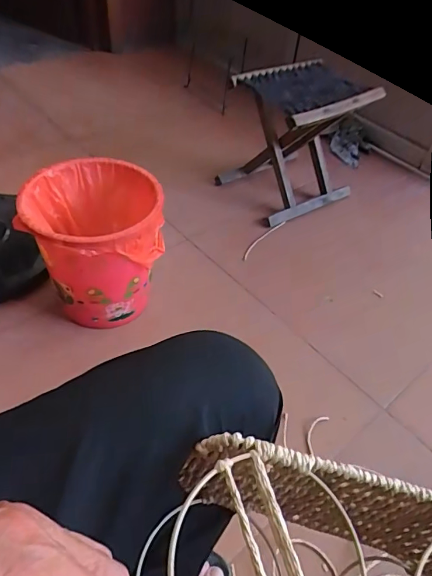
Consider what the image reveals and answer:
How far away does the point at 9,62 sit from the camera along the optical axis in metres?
1.646

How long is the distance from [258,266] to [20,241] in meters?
0.570

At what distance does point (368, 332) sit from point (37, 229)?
689 mm

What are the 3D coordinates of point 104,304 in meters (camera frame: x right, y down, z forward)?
(-0.216, 0.031, 0.855)

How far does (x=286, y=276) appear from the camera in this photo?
1051 millimetres

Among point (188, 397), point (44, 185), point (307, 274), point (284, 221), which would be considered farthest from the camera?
point (284, 221)

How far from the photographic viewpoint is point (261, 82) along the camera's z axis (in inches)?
46.47

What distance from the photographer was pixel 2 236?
3.354 ft

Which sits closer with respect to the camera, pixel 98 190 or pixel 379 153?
pixel 98 190

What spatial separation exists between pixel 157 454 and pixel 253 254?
860 millimetres

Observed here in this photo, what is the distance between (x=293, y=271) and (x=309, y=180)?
41.0cm

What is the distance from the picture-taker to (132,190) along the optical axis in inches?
34.30

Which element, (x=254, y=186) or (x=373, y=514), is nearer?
(x=373, y=514)

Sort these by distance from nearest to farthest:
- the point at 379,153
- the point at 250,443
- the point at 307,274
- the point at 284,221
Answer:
the point at 250,443 → the point at 307,274 → the point at 284,221 → the point at 379,153

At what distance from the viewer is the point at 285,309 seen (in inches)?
38.40

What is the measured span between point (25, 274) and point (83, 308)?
31.7 cm

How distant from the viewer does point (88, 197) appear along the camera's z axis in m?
0.878

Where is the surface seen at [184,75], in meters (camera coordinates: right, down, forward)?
(-0.124, -0.846, 1.759)

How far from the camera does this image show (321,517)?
1.160 ft

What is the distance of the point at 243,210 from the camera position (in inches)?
47.46

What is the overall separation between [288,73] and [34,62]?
99.0 cm

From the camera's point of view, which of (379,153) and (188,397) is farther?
(379,153)

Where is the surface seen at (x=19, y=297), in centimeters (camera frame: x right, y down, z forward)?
(-42.3, 2.1, 95.3)
